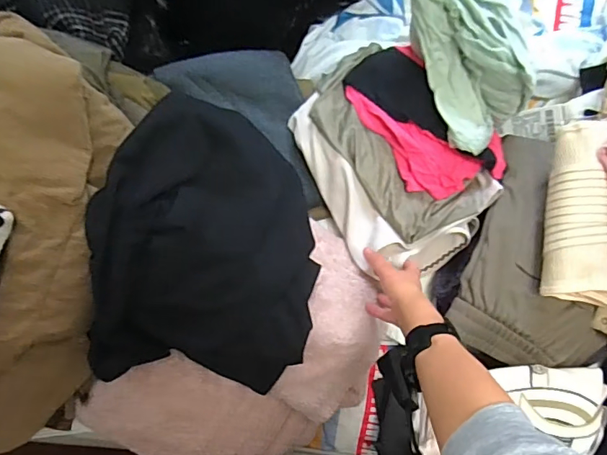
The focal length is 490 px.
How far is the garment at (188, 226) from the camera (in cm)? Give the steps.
Edges: (201, 100), (203, 367)
Physical size ≈ 34.0 cm
Size in the image = √((203 − 201)² + (367 − 100)²) = 267 px
Depth = focal length × physical size / size in the image = 490 × 34.0 / 267 = 62.4 cm
